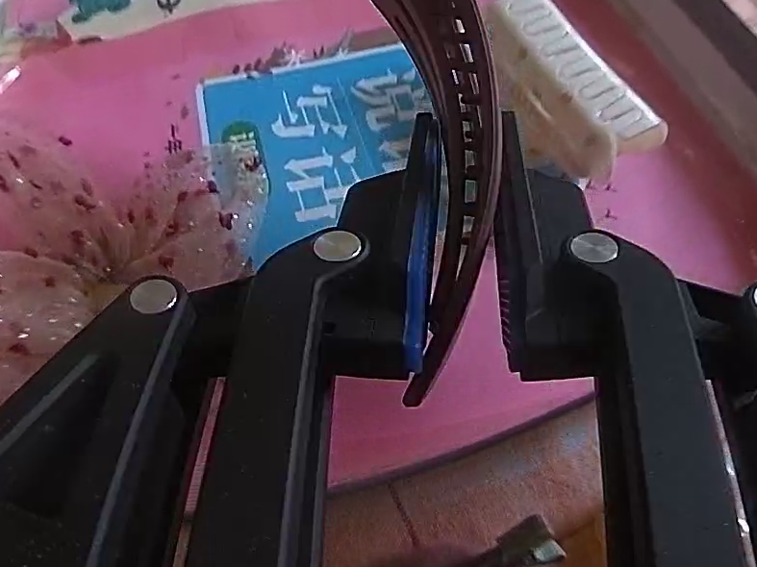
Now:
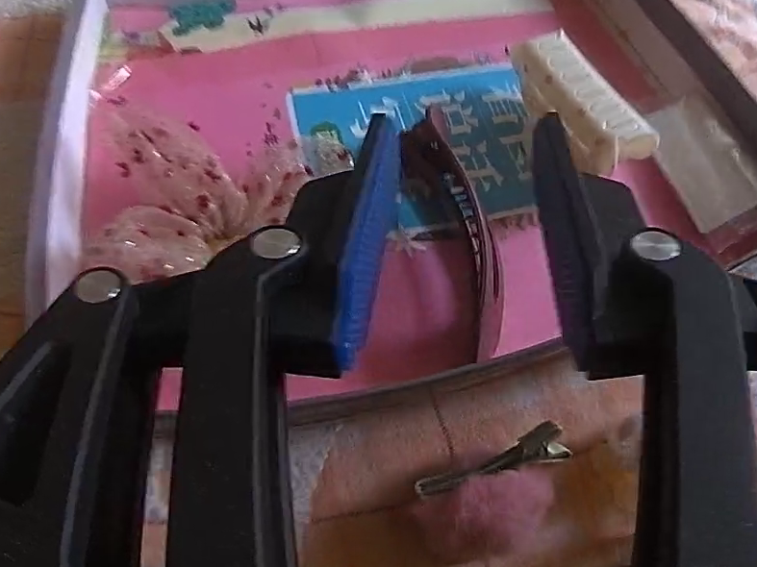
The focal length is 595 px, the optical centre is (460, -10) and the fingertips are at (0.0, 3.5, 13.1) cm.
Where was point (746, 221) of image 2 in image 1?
out of view
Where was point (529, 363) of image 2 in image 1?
[513, 428]
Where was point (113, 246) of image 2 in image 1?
out of view
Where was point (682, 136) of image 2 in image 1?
[690, 111]
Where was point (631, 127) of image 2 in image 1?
[632, 117]
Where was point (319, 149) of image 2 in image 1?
[231, 157]
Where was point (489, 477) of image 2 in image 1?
out of view
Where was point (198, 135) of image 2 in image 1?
[72, 152]
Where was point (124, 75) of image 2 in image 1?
[13, 77]
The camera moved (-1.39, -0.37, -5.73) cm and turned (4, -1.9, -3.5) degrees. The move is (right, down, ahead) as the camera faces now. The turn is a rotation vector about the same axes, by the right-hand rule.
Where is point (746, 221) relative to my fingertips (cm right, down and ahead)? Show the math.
In image 1: out of view, so can't triangulate
Estimated depth: about 22.4 cm
Right of the camera: about 12.5 cm
Down from the camera: about 10.1 cm
From the fingertips = (right, down, depth) - fingertips = (12.5, 10.1, 22.4) - (0.0, 3.5, 13.1) = (12.5, 6.6, 9.3) cm
Between the fingers? no
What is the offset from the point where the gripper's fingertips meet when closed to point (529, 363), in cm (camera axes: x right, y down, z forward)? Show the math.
In image 1: (513, 428)
Lens distortion: too large to triangulate
Estimated depth: about 16.0 cm
Right of the camera: about 2.2 cm
Down from the camera: about 11.8 cm
From the fingertips = (right, down, depth) - fingertips = (2.2, 11.8, 16.0) - (0.0, 3.5, 13.1) = (2.2, 8.3, 2.9) cm
Between the fingers? no
